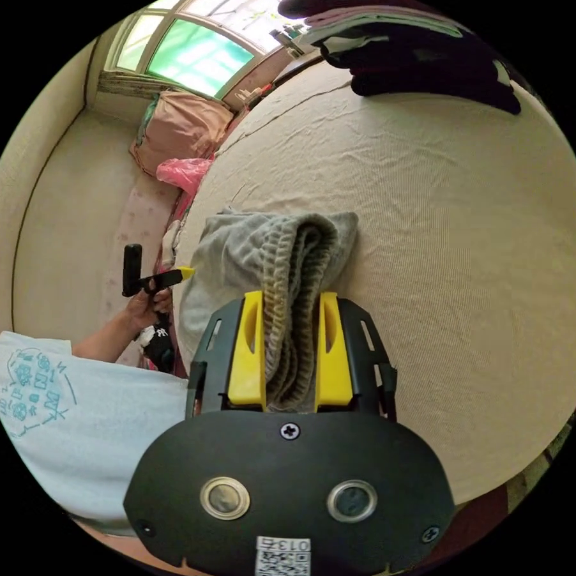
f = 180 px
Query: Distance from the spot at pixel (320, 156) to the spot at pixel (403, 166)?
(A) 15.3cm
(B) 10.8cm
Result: A
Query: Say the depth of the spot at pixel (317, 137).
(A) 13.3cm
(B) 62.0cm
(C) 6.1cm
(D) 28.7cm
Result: D
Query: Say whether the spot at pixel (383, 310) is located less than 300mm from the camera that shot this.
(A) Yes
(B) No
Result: A
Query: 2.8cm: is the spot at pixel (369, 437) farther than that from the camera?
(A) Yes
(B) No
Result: A
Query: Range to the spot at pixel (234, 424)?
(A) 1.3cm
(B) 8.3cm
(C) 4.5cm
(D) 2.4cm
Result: C
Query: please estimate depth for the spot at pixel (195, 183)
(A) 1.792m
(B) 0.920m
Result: B
